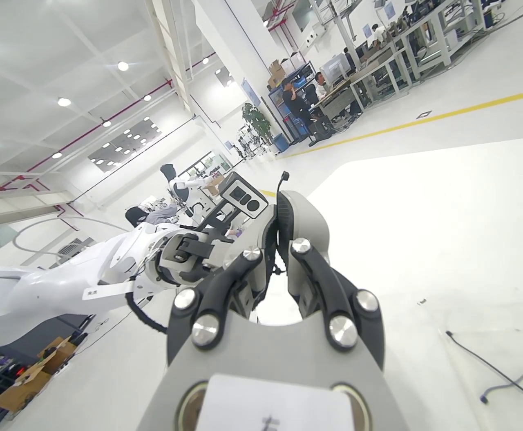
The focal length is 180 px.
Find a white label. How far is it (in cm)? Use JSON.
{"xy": [235, 403], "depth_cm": 4.4}
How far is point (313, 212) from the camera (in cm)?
10.4
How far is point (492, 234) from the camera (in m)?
0.254
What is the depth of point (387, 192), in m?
0.449
